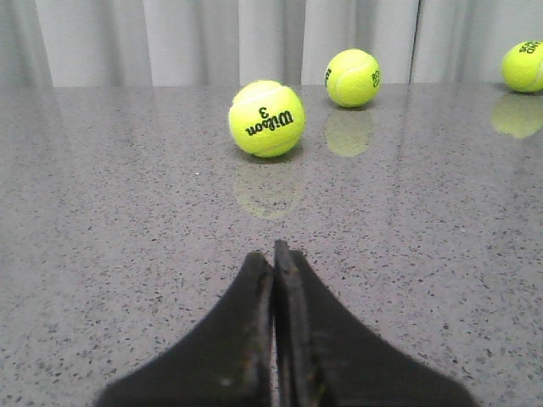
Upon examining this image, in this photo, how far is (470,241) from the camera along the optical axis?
26.6 centimetres

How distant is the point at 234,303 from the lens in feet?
0.291

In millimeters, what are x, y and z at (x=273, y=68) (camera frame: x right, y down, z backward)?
(2, -181, -646)

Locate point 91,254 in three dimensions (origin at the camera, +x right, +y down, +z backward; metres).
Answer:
(-0.115, 0.045, -0.267)

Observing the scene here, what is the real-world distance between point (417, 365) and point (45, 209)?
327 millimetres

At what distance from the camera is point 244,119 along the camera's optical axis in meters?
0.371

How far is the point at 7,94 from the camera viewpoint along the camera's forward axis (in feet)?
2.210

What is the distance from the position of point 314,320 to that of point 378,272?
0.172m

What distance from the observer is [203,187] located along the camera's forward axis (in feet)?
1.140

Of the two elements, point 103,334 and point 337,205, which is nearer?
point 103,334

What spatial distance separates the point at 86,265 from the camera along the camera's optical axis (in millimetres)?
257

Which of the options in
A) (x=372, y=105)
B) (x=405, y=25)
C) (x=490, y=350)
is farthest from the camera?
(x=405, y=25)

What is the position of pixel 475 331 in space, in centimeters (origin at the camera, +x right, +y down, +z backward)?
(9.7, 7.0, -20.0)

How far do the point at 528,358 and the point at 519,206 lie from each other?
147 mm

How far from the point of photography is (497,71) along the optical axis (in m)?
0.642

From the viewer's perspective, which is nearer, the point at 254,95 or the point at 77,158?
the point at 254,95

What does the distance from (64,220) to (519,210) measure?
327mm

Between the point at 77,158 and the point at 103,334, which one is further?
the point at 77,158

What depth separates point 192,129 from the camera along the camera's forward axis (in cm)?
48.9

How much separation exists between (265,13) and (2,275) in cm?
48.9

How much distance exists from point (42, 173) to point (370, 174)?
0.300 meters

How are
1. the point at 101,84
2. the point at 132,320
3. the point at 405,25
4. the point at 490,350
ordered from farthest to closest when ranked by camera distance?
the point at 101,84
the point at 405,25
the point at 132,320
the point at 490,350

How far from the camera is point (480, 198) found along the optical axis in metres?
0.315
